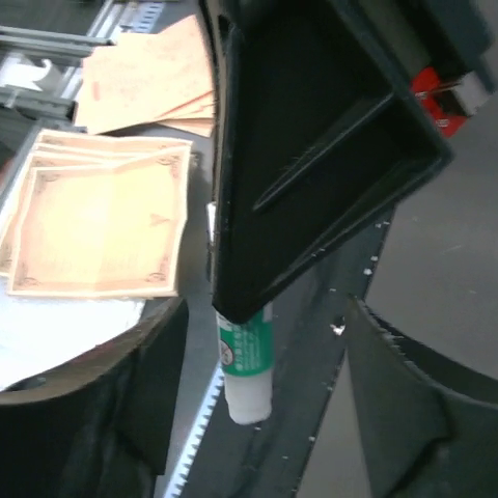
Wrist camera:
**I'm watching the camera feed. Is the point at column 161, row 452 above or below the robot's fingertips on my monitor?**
The point at column 161, row 452 appears below the robot's fingertips in the picture.

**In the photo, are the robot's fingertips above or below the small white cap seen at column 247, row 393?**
In the photo, the robot's fingertips are above the small white cap seen at column 247, row 393.

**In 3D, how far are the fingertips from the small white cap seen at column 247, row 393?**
Close to 3.1 cm.

